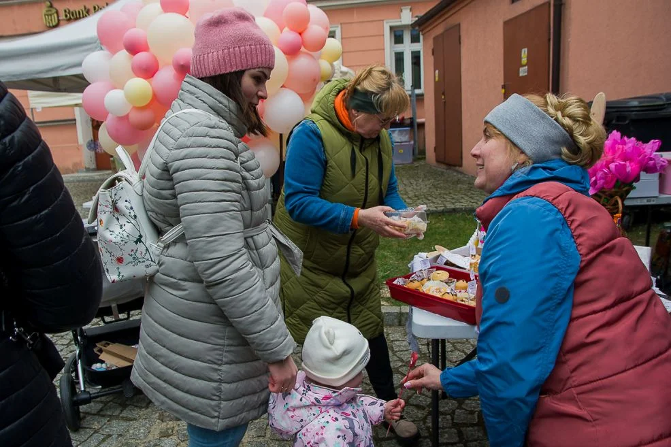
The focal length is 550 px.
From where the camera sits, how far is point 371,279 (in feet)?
8.69

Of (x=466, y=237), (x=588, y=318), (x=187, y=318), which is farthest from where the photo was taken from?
(x=466, y=237)

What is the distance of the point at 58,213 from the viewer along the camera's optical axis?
113cm

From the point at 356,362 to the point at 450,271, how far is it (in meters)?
0.70

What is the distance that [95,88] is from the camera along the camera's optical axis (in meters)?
4.36

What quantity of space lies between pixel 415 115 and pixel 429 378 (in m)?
13.8

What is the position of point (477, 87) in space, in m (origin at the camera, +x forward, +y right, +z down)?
(10.35, 2.69, -2.58)

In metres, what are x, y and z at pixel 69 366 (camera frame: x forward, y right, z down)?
(3.18, -1.55, 0.83)

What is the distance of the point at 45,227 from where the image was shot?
1.10 m

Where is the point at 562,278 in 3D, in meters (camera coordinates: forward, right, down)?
(1.29, 0.54, 0.13)

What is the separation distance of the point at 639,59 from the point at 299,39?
4030 mm

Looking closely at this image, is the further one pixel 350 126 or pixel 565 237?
pixel 350 126

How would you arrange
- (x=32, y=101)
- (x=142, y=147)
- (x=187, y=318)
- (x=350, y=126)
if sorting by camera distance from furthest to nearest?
(x=32, y=101), (x=142, y=147), (x=350, y=126), (x=187, y=318)

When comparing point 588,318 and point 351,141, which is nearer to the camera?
point 588,318

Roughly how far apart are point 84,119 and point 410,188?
11251mm

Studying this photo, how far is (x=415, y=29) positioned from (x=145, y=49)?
1272 cm

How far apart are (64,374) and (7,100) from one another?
2.49 metres

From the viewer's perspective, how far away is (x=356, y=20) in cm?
1590

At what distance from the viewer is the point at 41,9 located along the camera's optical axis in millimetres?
16531

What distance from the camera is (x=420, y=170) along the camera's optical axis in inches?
499

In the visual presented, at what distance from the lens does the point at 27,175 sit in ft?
3.49

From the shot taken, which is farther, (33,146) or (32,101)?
(32,101)

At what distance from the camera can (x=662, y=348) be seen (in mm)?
1339
